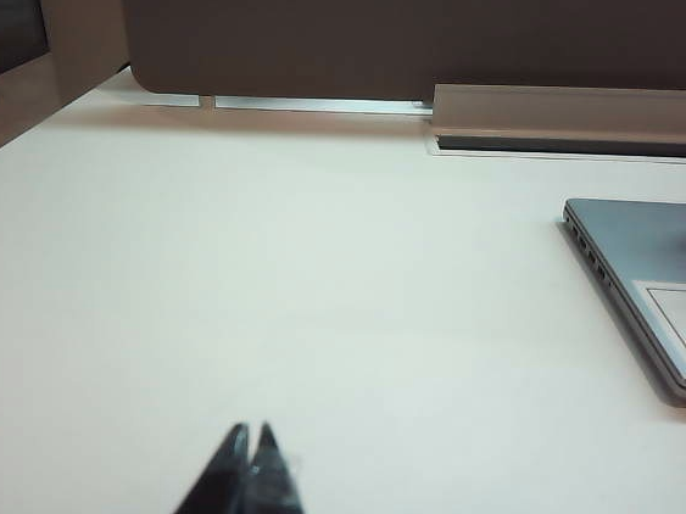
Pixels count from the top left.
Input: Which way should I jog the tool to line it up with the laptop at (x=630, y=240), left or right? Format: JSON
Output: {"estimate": "right"}
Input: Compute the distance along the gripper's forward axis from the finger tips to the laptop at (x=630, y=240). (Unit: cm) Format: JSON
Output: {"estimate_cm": 30.8}
